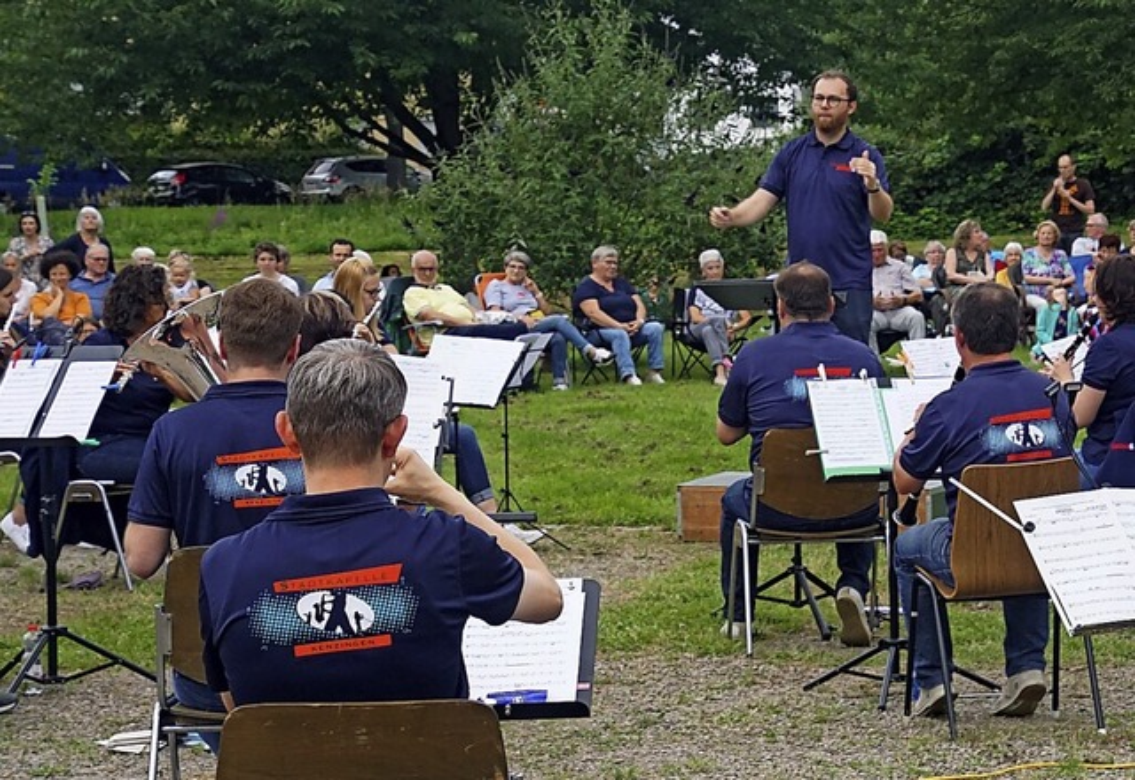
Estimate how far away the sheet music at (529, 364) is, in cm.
1056.2
